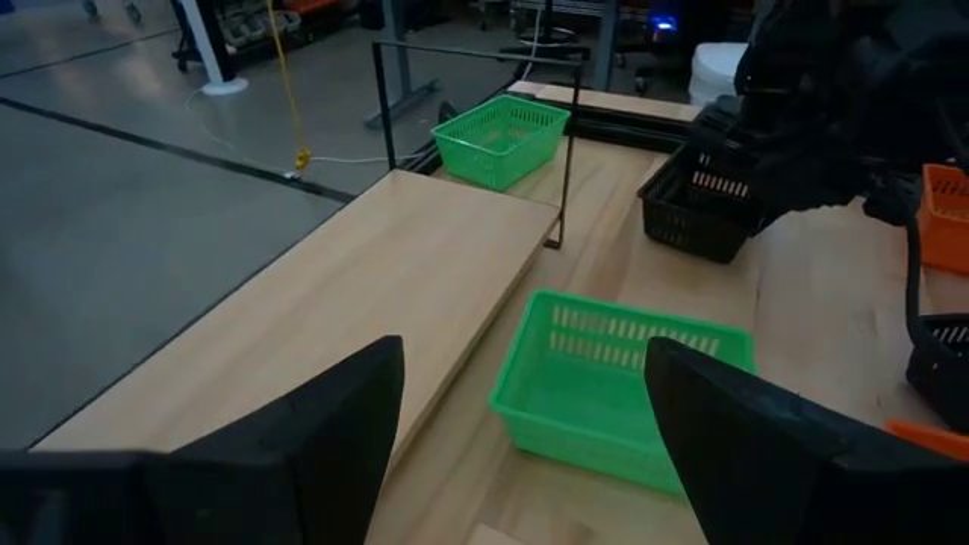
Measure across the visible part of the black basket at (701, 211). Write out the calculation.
True size: about 10.7 cm
Edges: (652, 177), (742, 244)
Size in pixels = sqrt((742 - 652)^2 + (244 - 177)^2) = 112 px
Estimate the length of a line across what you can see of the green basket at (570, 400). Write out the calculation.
True size: about 11.3 cm
Edges: (598, 470), (644, 311)
Size in pixels = sqrt((644 - 598)^2 + (470 - 311)^2) = 166 px
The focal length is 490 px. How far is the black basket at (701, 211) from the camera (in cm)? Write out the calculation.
Distance = focal length * true size / size in pixels = 490 * 10.7 / 112 = 46.8 cm
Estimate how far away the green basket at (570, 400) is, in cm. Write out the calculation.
Distance = focal length * true size / size in pixels = 490 * 11.3 / 166 = 33.4 cm
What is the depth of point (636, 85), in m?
3.140
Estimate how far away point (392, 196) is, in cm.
49.6
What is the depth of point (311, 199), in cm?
220.5
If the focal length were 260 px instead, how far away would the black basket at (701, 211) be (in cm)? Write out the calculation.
Distance = focal length * true size / size in pixels = 260 * 10.7 / 112 = 24.8 cm
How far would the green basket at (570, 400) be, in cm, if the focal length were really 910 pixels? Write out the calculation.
Distance = focal length * true size / size in pixels = 910 * 11.3 / 166 = 61.9 cm
